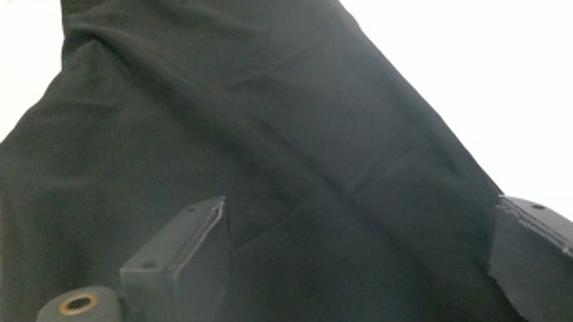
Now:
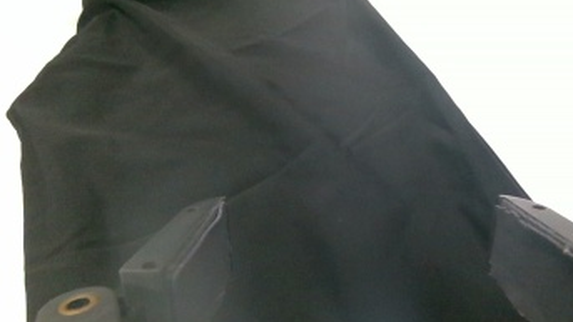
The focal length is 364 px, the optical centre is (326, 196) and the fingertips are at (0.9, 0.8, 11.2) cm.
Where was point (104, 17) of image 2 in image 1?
[86, 51]
